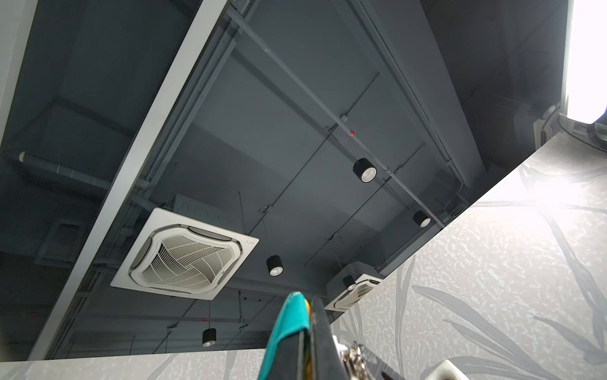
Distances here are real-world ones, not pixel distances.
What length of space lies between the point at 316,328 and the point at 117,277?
2518mm

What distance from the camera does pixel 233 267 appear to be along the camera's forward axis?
7.275 ft

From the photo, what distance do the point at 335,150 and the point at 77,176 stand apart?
2510 millimetres

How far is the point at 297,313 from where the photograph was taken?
0.080 meters

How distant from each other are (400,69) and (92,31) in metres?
2.524

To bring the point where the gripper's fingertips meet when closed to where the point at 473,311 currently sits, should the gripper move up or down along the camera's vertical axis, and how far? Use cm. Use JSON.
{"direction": "down", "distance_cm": 24.3}

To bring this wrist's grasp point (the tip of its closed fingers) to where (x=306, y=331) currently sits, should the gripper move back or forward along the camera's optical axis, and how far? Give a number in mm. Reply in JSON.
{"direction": "back", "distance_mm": 18}

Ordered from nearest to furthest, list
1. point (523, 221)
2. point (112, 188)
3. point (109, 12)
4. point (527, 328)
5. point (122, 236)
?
point (527, 328), point (523, 221), point (112, 188), point (109, 12), point (122, 236)

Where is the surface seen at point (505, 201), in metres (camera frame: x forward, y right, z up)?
(0.579, 0.553, -0.031)

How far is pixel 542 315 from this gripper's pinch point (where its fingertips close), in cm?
68.6

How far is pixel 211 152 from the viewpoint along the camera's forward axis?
2.366 m

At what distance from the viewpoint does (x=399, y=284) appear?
2.263ft

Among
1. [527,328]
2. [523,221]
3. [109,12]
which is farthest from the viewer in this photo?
[109,12]

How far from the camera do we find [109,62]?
1.717 metres

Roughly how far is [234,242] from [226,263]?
0.258 m

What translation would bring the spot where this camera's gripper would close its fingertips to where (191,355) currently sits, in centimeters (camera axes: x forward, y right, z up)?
(47.5, -29.6, -36.5)

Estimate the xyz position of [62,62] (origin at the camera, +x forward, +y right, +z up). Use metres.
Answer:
(1.568, -1.769, 0.872)

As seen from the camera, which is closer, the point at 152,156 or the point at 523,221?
the point at 523,221

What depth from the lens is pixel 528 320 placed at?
48.3cm

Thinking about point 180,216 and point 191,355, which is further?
point 180,216

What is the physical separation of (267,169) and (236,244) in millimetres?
1004

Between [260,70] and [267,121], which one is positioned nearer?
[260,70]

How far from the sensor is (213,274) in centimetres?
216.6

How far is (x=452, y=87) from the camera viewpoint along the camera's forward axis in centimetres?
226.8

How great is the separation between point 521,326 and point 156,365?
0.858 m

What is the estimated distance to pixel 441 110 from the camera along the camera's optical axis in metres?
2.413

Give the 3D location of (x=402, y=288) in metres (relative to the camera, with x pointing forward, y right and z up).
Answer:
(0.680, 0.321, -0.297)
